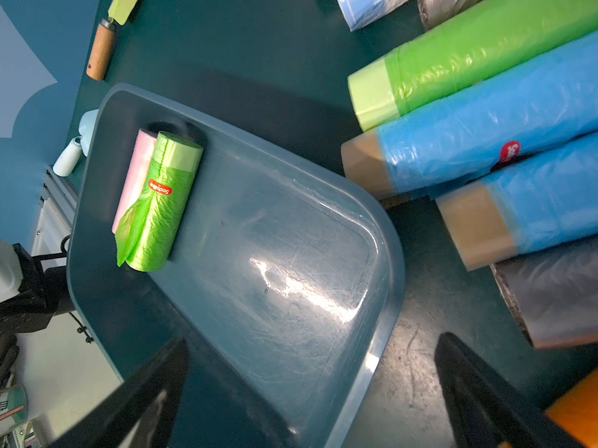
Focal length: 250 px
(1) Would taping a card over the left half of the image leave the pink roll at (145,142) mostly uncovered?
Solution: no
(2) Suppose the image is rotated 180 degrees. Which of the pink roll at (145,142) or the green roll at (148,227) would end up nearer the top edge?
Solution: the green roll
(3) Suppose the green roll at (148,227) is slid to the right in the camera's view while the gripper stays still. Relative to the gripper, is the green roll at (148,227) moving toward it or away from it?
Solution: toward it
